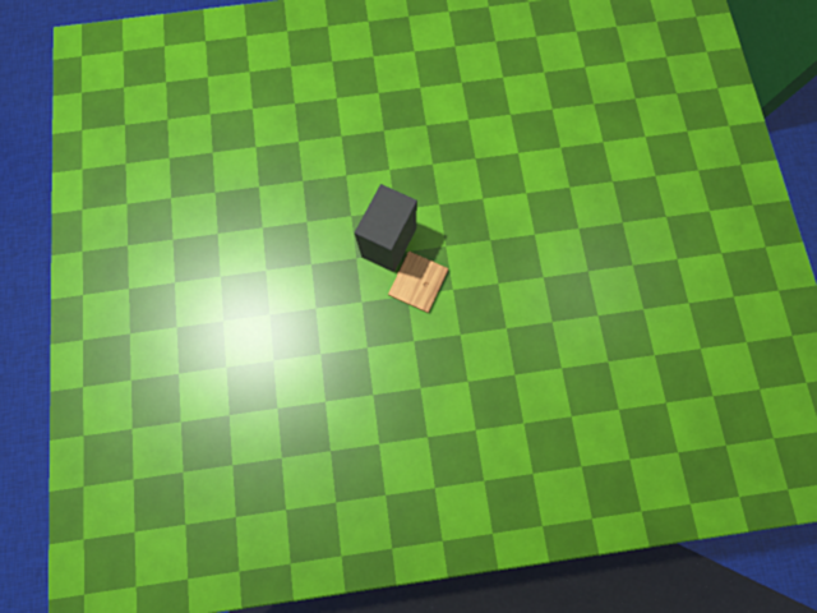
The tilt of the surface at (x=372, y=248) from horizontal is 89 deg.
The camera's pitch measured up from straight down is 12 deg.
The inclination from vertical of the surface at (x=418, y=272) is 90 deg.
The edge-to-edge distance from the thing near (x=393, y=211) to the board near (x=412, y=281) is 0.2 inches.
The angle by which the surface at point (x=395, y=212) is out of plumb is 90 deg.
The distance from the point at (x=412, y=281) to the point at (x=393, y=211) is 4.1 inches.
